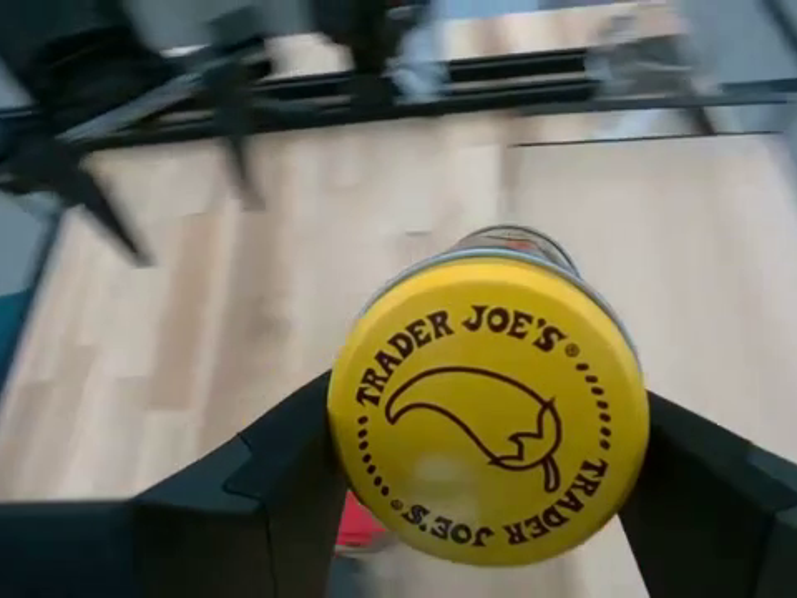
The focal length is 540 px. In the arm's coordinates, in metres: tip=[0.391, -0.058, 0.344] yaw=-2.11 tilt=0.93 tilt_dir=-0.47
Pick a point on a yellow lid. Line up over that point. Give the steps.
Yellow lid: pixel (488, 396)
Spot straight below the gripper: (479, 395)
Error right in the image ≈ 0.000 m
Error up in the image ≈ -0.012 m
Image right, in the arm's axes = (cos(yaw), sin(yaw)) = (cos(-2.11), sin(-2.11)) = (-0.513, -0.858)
Image up, in the arm's axes = (-sin(yaw), cos(yaw)) = (0.858, -0.513)
Move = error right · image right + error up · image up = 0.000 · (-0.513, -0.858) + (-0.012) · (0.858, -0.513) = (-0.010, 0.006) m
Target = tip + move = (0.391, -0.058) + (-0.010, 0.006) = (0.381, -0.052) m
Length of the move = √((-0.010)² + 0.006²) = 0.012 m
Lined up before moving (within 0.02 m)? 0.012 < 0.02, so yes
